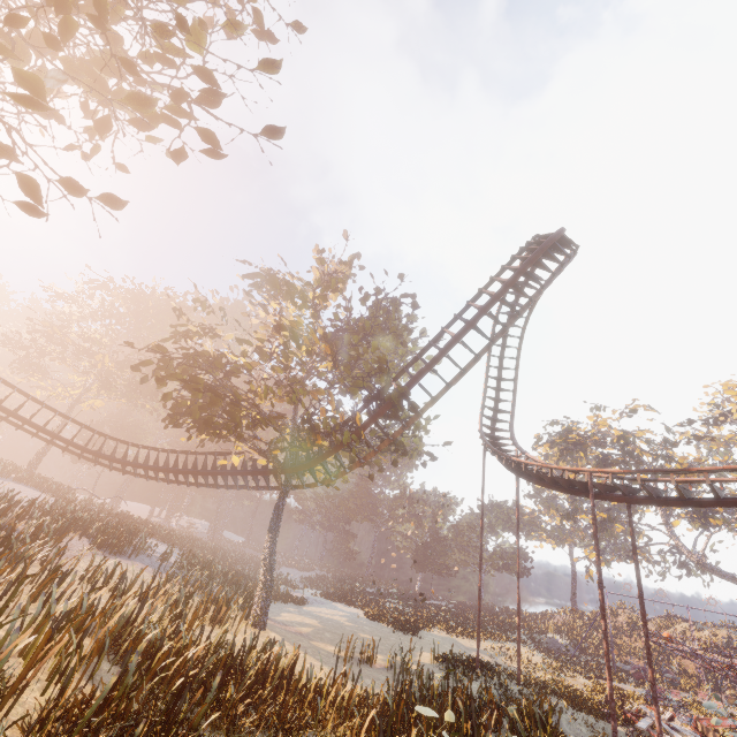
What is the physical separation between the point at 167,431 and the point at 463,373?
2911 inches

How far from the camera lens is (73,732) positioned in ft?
15.8

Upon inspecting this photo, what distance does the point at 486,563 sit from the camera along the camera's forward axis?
7081 centimetres

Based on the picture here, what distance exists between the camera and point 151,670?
6262 mm

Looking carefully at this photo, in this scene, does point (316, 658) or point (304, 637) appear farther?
point (304, 637)

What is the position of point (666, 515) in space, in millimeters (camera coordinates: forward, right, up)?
(43438, 35089, -17307)

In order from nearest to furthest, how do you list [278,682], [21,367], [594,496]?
[278,682]
[594,496]
[21,367]

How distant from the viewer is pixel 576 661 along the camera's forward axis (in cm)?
3198

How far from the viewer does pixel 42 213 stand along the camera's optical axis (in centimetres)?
576

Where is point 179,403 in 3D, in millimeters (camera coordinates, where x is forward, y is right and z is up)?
(18016, -9261, -1717)

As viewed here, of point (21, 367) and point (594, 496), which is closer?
point (594, 496)

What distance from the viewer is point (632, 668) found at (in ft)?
101

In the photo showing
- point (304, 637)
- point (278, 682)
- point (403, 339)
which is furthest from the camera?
point (403, 339)

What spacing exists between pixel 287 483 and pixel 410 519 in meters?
53.6

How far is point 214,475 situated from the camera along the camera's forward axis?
22453 millimetres

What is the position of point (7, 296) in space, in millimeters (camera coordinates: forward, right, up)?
(64625, -63312, 12622)

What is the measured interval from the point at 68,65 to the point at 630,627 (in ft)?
204

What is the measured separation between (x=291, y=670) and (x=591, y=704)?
666 inches

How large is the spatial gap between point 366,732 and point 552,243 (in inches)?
763

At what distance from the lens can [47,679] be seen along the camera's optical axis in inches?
244

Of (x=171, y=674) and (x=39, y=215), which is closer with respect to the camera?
(x=39, y=215)

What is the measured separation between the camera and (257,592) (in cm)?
1748

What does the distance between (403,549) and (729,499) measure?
73.9 metres
